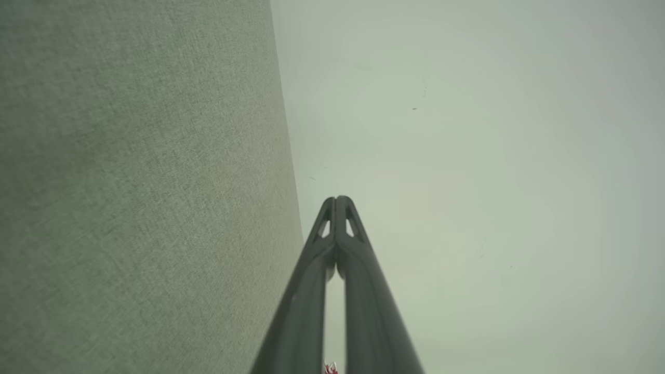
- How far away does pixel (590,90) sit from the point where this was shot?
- 39.9 centimetres
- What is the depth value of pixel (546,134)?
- 44.1 centimetres
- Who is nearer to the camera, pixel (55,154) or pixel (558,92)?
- pixel (55,154)
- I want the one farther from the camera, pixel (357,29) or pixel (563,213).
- pixel (563,213)
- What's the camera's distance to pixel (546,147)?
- 45.1 centimetres
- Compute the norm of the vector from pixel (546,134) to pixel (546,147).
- 2.5 centimetres
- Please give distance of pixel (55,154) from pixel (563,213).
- 72.1 centimetres
